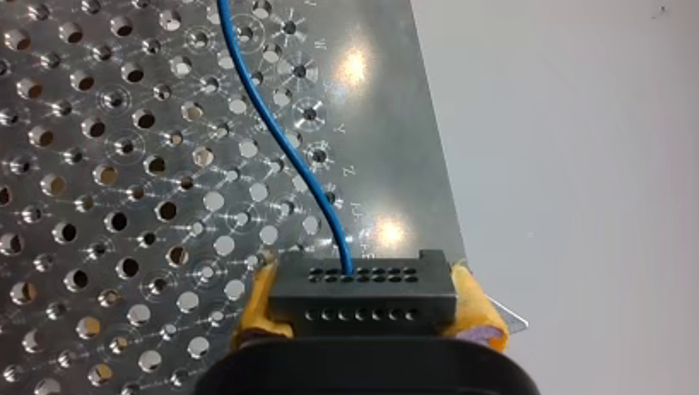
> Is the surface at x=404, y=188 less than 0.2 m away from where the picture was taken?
Nope
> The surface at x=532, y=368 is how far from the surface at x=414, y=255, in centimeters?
10.0 cm or so.
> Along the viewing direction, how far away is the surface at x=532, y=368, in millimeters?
I'd estimate 280 mm.
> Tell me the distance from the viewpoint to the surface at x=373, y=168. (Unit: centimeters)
The camera is 24.6 cm from the surface at x=373, y=168.
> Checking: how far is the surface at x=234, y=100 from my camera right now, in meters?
0.234 m or so.
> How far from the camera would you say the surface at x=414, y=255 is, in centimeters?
The surface at x=414, y=255 sits about 24.8 cm away.
